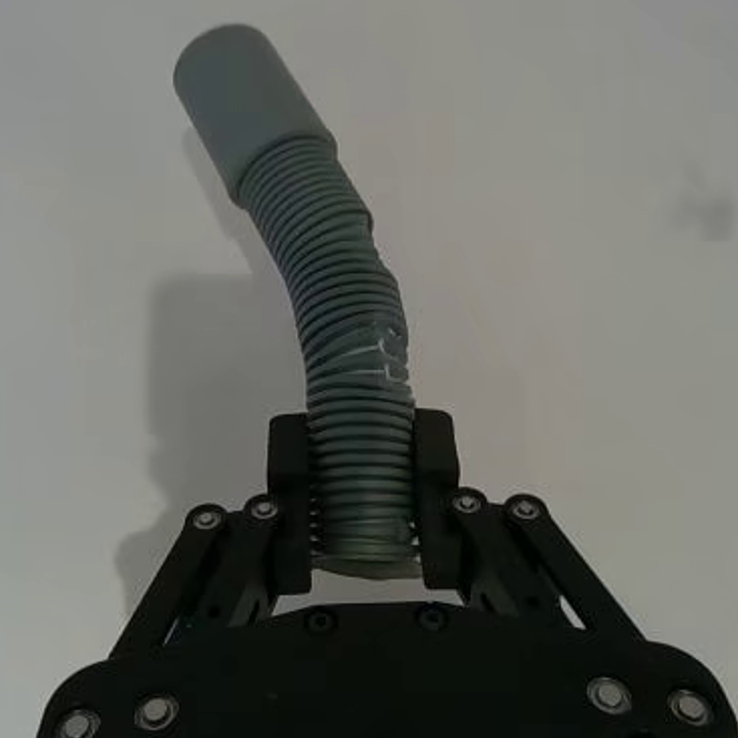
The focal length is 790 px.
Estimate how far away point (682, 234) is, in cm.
21.4
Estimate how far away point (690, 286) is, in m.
0.210
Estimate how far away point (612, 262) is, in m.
0.213
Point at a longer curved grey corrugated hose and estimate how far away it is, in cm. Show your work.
Location: (342, 320)
Opposite edges: (239, 25), (401, 577)
Size in pixels = √((401 - 239)² + (577 - 25)²) = 575 px
Physical size ≈ 13.2 cm
Depth = focal length × physical size / size in pixels = 790 × 13.2 / 575 = 18.1 cm
